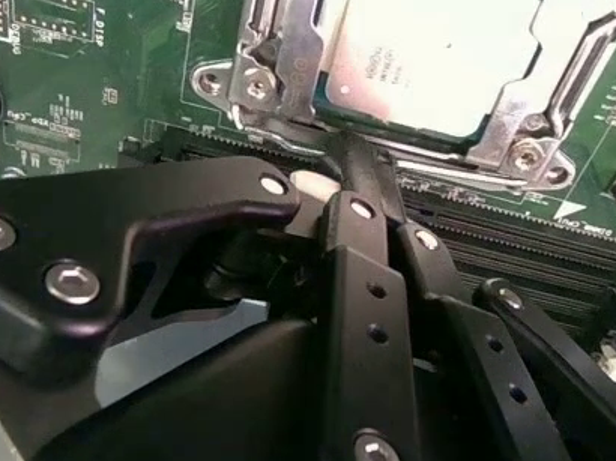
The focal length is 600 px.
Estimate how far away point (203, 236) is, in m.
0.10
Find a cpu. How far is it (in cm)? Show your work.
Position in the image: (445, 24)
Endpoints: (347, 9), (532, 58)
Size in pixels = sqrt((532 - 347)^2 + (58 - 9)^2) = 191 px
Actual size ≈ 4.4 cm
Distance = focal length * actual size / size in pixels = 600 * 4.4 / 191 = 13.8 cm
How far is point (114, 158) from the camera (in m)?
0.17
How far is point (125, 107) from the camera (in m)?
0.16
